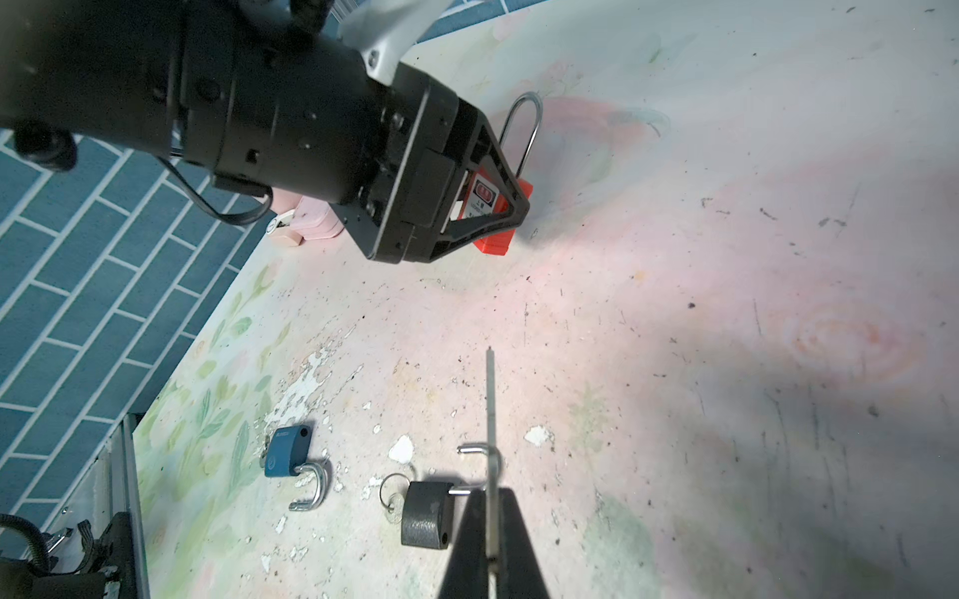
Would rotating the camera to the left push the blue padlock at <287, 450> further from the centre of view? No
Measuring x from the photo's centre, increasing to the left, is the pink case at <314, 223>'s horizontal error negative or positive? Positive
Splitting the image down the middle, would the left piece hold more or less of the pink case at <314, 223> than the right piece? More
